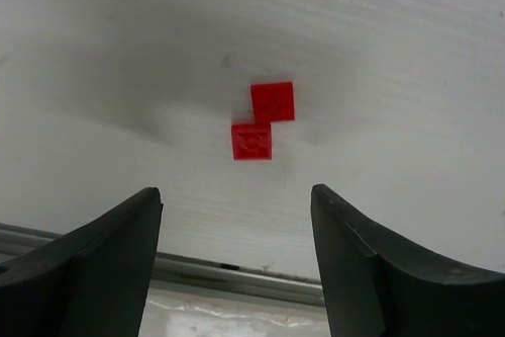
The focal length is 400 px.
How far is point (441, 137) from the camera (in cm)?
16.3
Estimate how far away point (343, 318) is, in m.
0.100
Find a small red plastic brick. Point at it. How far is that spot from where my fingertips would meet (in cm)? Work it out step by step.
Where the fingertips would meet: pixel (235, 195), depth ≈ 14.9 cm
Small red plastic brick: pixel (273, 99), depth ≈ 15.2 cm
Ahead = object depth - fingertip depth = 15.2 - 14.9 = 0.3 cm
Right of the fingertips ≈ 1.4 cm
Down from the fingertips ≈ -3.6 cm
Total distance = √(ahead² + right² + down²) = √(0.3² + 1.4² + (-3.6)²) = 3.9 cm
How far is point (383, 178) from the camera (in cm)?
17.7
